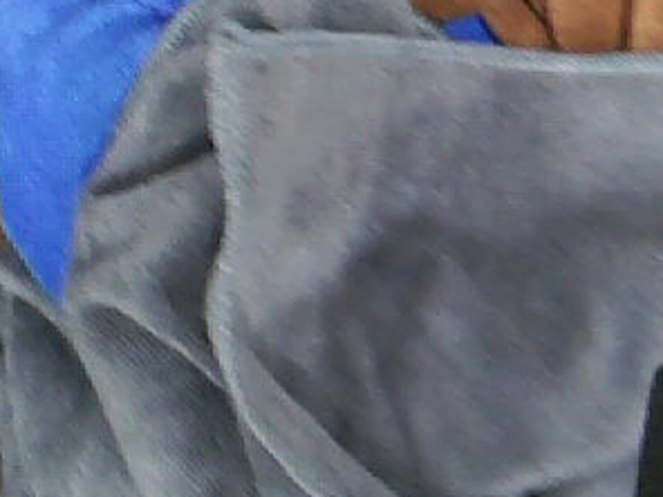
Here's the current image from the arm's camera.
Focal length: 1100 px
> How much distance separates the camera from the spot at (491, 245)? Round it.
about 27 cm
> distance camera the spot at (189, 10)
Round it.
about 27 cm
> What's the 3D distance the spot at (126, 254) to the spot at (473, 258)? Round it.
about 8 cm
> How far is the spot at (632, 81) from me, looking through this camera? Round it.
about 27 cm
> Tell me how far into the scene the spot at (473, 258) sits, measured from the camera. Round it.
about 27 cm
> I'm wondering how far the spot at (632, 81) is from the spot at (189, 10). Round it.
about 11 cm
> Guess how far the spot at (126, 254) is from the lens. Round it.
about 25 cm
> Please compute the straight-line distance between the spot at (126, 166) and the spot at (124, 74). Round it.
about 3 cm
